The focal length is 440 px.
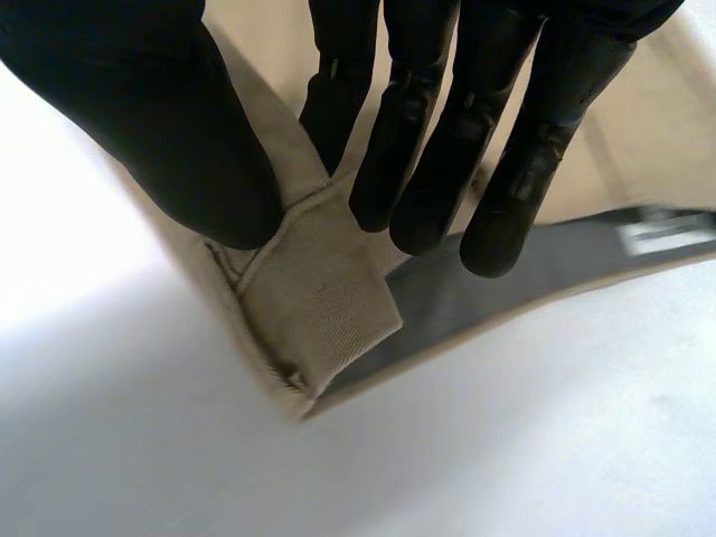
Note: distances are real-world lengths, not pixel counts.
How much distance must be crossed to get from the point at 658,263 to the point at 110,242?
0.260 metres

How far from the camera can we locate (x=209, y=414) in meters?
0.153

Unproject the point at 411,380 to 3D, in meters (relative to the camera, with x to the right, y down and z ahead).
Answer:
(0.022, 0.044, 0.167)

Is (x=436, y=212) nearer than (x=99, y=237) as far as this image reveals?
Yes

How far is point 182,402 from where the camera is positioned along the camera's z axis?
15.3cm

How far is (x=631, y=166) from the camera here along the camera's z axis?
0.838 feet

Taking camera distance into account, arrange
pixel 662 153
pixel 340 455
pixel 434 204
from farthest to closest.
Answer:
pixel 662 153 > pixel 340 455 > pixel 434 204

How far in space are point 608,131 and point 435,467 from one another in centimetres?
22.4

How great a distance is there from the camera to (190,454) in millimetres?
149

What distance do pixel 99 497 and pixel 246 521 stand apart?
0.156 feet

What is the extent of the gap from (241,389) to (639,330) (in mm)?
184

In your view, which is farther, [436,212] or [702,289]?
[702,289]

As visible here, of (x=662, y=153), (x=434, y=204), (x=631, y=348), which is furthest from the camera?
(x=662, y=153)

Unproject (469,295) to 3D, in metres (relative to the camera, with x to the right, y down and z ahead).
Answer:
(0.049, 0.013, 0.188)

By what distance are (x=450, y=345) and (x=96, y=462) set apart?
13.1cm

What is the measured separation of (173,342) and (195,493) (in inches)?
2.02

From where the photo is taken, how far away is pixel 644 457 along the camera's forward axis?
183 mm

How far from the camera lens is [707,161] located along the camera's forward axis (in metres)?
0.284

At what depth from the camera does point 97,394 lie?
0.150 metres

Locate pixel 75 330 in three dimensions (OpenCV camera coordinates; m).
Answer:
(-0.099, 0.023, 0.155)

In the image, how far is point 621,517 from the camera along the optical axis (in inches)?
6.68

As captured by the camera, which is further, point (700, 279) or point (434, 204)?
point (700, 279)

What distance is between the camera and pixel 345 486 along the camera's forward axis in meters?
0.153
